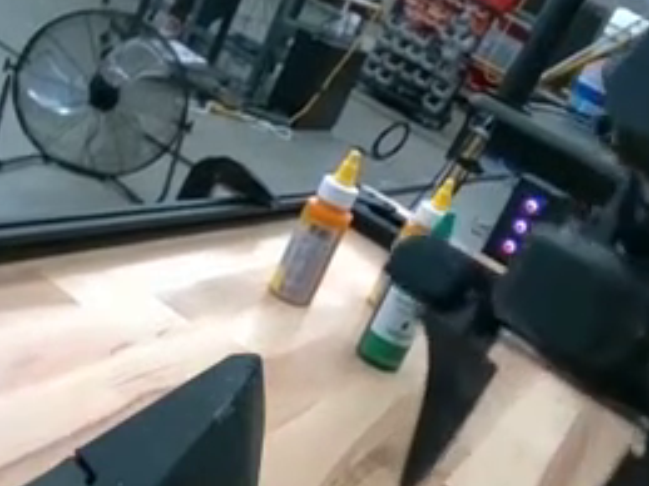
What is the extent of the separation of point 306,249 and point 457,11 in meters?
3.697

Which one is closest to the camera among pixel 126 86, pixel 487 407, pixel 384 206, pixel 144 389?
pixel 144 389

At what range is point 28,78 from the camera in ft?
8.935

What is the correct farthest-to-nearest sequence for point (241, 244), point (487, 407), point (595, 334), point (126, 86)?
point (126, 86), point (241, 244), point (487, 407), point (595, 334)

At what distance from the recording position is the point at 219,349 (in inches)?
20.17

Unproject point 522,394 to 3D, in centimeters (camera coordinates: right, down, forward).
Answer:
(16.6, 12.7, 66.5)

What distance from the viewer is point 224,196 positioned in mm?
758

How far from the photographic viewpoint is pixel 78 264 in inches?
21.13

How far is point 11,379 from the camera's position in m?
0.404

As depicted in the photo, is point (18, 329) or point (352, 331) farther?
point (352, 331)

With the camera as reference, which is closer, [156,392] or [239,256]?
[156,392]

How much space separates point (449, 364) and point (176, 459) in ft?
0.938

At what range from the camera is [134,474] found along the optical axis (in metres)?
0.071

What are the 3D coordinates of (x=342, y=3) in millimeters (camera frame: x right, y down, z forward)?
(92, -1142, 3900)

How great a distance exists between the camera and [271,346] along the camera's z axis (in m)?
0.546

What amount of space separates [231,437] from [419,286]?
271 mm

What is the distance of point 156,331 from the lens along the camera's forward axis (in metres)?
0.500

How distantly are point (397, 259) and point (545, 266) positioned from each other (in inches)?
3.72

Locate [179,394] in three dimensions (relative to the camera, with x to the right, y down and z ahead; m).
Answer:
(-0.016, 0.016, 0.089)

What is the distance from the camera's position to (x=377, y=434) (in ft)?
1.647

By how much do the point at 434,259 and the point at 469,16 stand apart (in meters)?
3.895

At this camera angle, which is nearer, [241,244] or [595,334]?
[595,334]

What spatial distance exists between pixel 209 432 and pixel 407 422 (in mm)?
470
